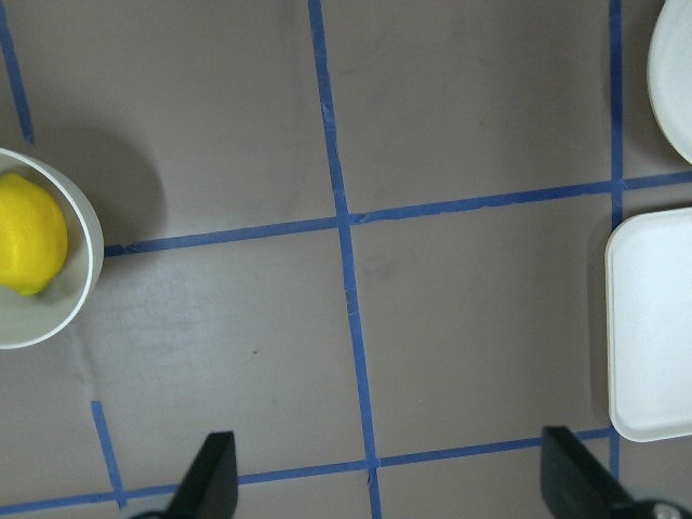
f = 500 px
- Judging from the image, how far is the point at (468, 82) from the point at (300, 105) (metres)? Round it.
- 0.14 m
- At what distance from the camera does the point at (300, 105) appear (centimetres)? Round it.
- 41 cm
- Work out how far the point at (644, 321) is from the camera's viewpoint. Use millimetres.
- 459 mm
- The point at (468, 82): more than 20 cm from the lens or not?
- Yep
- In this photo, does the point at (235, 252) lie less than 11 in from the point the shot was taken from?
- Nope
